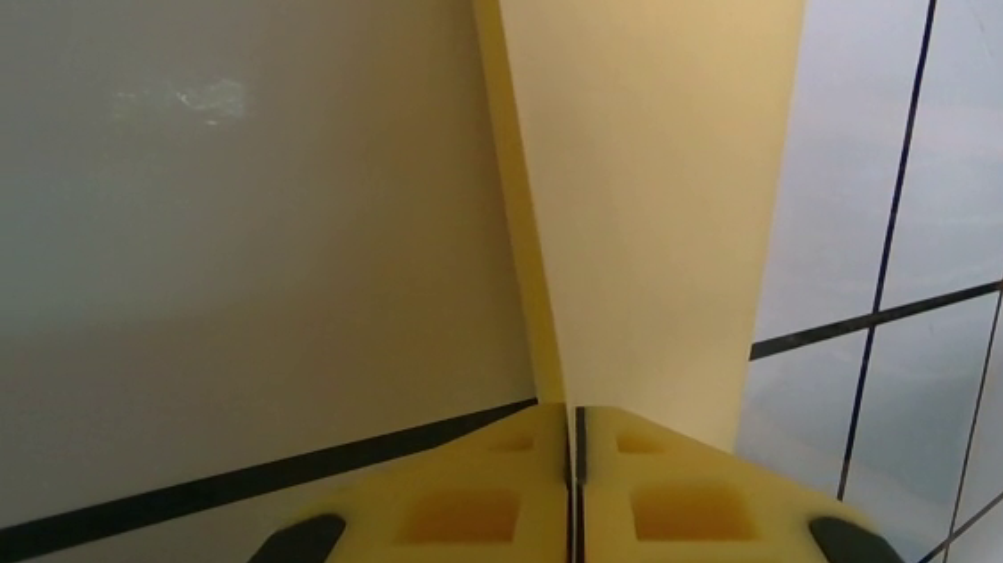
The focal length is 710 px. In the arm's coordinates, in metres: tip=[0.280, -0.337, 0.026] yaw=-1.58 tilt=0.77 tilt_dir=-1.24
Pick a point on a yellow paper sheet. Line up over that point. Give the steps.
Yellow paper sheet: pixel (638, 8)
Spot straight below the gripper: (502, 391)
Gap right in the image ≈ 0.025 m
Gap up in the image ≈ 0.056 m
Image right, in the arm's axes = (cos(yaw), sin(yaw)) = (cos(-1.58), sin(-1.58)) = (-0.009, -1.000)
Image up, in the arm's axes = (-sin(yaw), cos(yaw)) = (1.000, -0.009)
Move = gap right · image right + gap up · image up = 0.025 · (-0.009, -1.000) + 0.056 · (1.000, -0.009) = (0.056, -0.026) m
Goal = tip + move = (0.280, -0.337) + (0.056, -0.026) = (0.336, -0.363) m
Length of the move = √(0.056² + (-0.026)²) = 0.062 m
Lined up before moving (within 0.02 m)? 0.062 ≥ 0.02, so no
